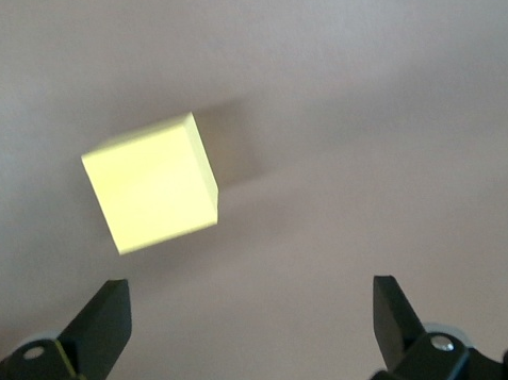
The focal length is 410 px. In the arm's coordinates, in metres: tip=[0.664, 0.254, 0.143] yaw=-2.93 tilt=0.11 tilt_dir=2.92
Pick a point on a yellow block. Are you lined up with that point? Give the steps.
Yellow block: at (152, 180)
Where the gripper would land: (243, 184)
Error right in the image: about -0.052 m
Error up in the image: about 0.023 m
Image right, in the arm's axes = (cos(yaw), sin(yaw)) = (cos(-2.93), sin(-2.93)) = (-0.978, -0.210)
Image up, in the arm's axes = (-sin(yaw), cos(yaw)) = (0.210, -0.978)
Move = error right * image right + error up * image up = -0.052 * (-0.978, -0.210) + 0.023 * (0.210, -0.978) = (0.056, -0.012) m
Goal = tip + move = (0.664, 0.254) + (0.056, -0.012) = (0.720, 0.242) m
Length of the move = sqrt(0.056^2 + (-0.012)^2) = 0.057 m
Lined up (within 0.02 m)? 0.057 >= 0.02, so no
